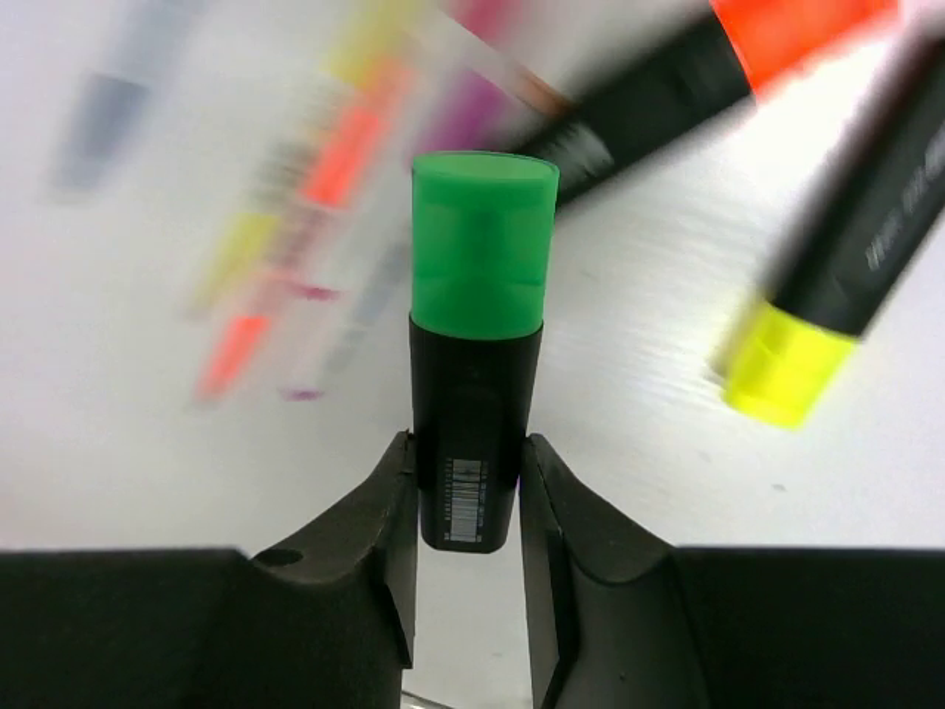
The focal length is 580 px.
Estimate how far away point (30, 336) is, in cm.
23.8
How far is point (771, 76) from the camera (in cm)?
13.7
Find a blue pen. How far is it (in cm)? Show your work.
Location: (155, 28)
Endpoints: (97, 73), (147, 104)
Span in pixels = √((147 - 97)² + (104 - 73)²) = 59 px
Actual span ≈ 1.8 cm
Depth = focal length · actual span / span in pixels = 580 · 1.8 / 59 = 17.7 cm
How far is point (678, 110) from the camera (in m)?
0.145
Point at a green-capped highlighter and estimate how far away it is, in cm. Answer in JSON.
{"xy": [483, 206], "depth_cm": 9.5}
